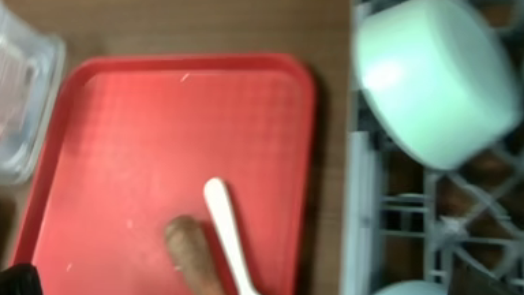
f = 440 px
How far the fingers are from the red tray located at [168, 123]? Use centimeters.
Answer: 37.2 cm
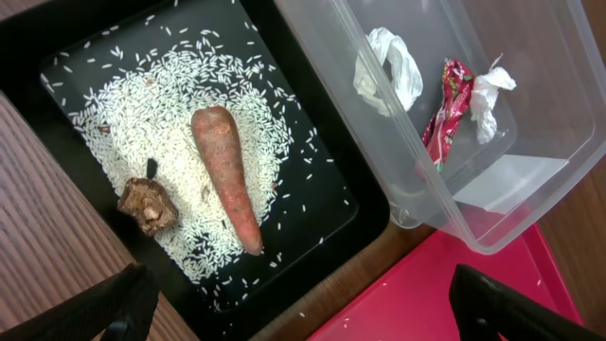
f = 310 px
How far the fingers are from the carrot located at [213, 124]? Use centimeters.
Answer: 16.1 cm
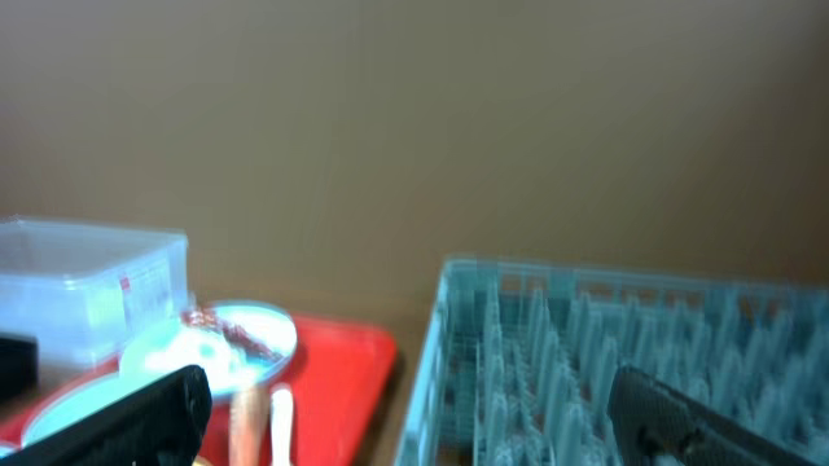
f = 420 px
How far the fingers are from the red tray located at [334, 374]? Use centimeters.
Answer: 40.3 cm
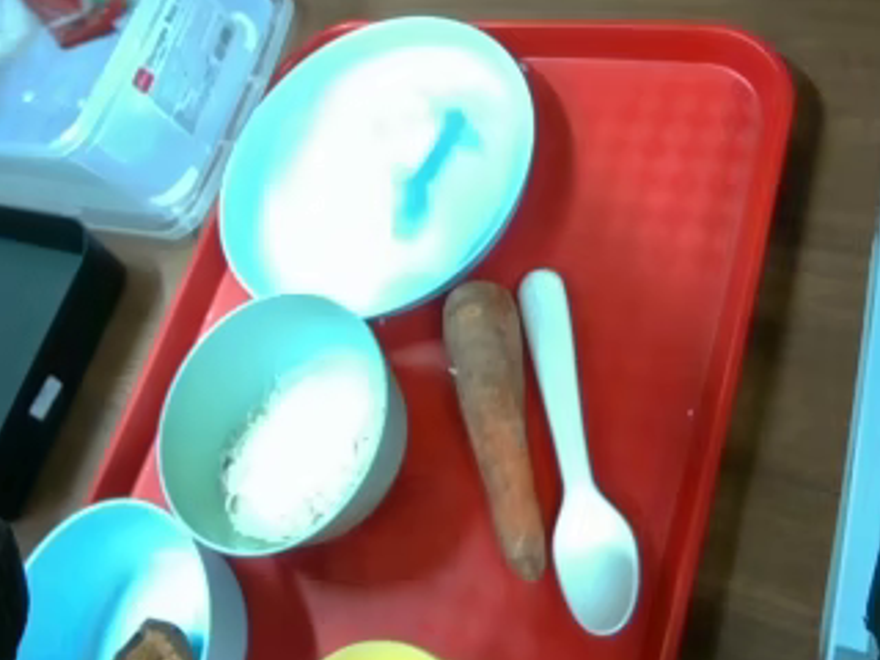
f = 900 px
How far the fingers are from the carrot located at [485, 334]? Use centimeters.
Answer: 29.2 cm
